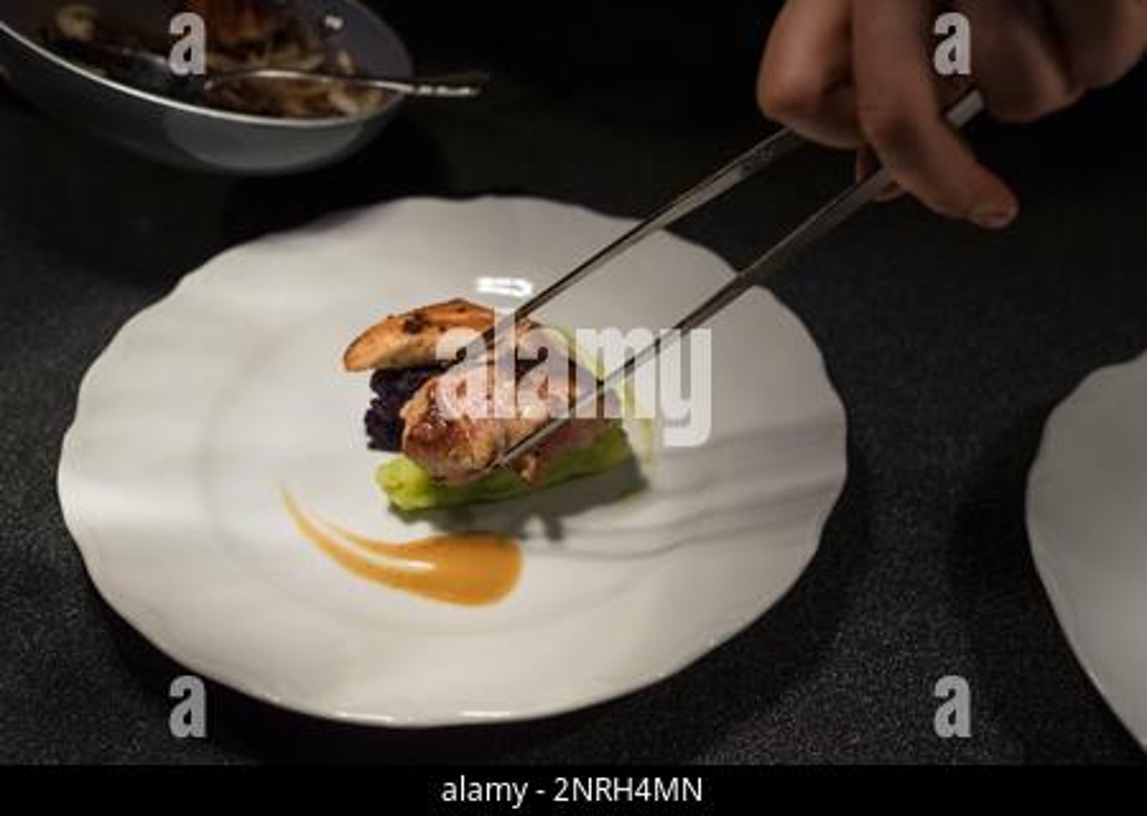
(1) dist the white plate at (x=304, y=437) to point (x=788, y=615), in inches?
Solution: 7.4 inches.
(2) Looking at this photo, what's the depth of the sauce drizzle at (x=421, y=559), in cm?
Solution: 68.1 centimetres.
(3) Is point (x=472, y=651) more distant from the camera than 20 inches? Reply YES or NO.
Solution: YES.
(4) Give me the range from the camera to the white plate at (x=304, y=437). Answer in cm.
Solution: 72.2 centimetres.
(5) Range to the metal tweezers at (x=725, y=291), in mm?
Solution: 633 millimetres.
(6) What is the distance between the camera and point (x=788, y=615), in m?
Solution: 0.682 metres.
